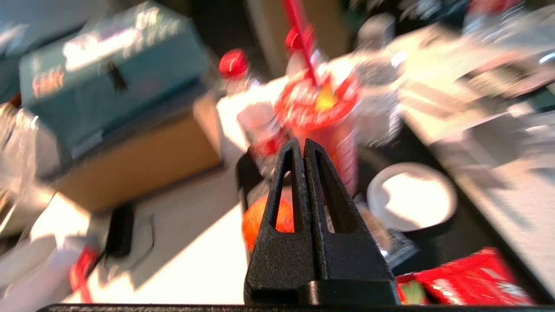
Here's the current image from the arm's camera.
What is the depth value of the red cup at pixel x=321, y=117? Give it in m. 0.304 m
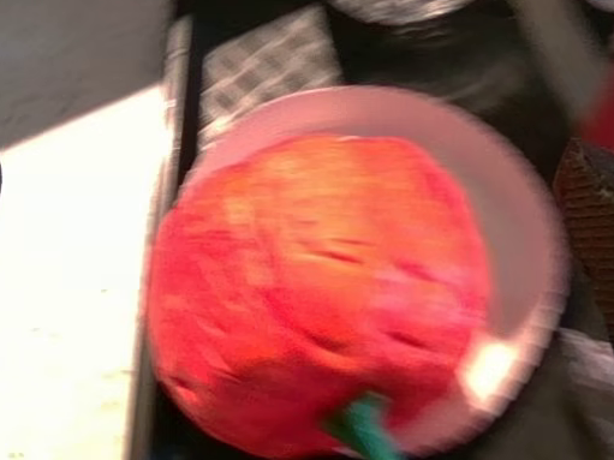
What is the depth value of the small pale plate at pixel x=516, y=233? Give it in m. 0.242 m
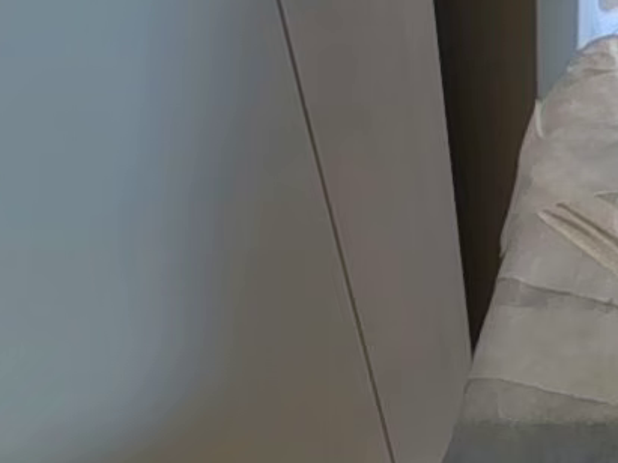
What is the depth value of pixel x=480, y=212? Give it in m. 0.517 m
